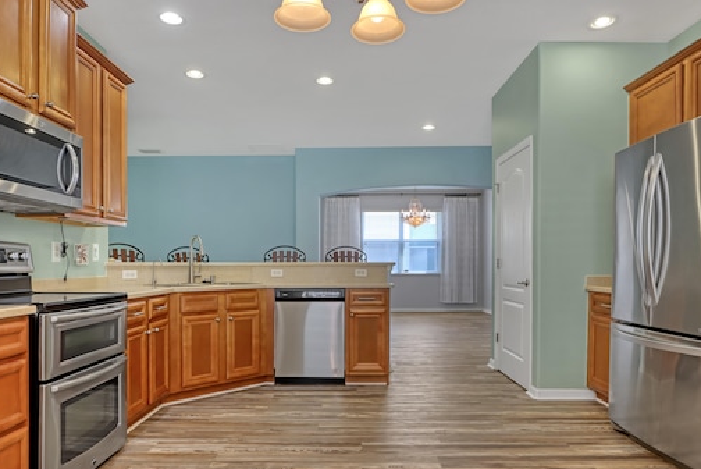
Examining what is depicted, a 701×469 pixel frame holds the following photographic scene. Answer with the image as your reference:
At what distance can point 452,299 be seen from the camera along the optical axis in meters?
10.1

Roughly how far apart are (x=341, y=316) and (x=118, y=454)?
2.05 m

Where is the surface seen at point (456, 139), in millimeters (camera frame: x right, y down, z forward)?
(1593, -1415, 7344)

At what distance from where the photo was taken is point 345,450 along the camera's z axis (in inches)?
104

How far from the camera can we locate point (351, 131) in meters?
6.78

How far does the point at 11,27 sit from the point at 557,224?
364cm

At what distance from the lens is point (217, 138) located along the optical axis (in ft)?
23.6

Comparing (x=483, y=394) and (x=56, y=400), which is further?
(x=483, y=394)

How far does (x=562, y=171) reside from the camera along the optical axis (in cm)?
383

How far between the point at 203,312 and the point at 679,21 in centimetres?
404

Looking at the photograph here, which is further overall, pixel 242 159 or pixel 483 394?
pixel 242 159

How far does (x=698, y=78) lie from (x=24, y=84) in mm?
3533

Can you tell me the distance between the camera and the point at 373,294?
4155mm

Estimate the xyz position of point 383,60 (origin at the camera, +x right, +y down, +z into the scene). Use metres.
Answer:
(0.28, -1.51, 4.26)

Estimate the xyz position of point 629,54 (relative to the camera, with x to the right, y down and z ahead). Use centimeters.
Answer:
(217, -139, 387)

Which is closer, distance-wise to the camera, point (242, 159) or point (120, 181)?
point (120, 181)

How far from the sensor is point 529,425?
3.12 m

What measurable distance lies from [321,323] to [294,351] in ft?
1.12

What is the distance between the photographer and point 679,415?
2411 millimetres

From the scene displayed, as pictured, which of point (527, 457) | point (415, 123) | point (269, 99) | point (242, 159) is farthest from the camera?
point (242, 159)

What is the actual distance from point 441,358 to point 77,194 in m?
3.98

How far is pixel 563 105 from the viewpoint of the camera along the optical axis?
3.84 metres

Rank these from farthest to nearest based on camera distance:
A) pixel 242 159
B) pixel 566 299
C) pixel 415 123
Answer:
1. pixel 242 159
2. pixel 415 123
3. pixel 566 299
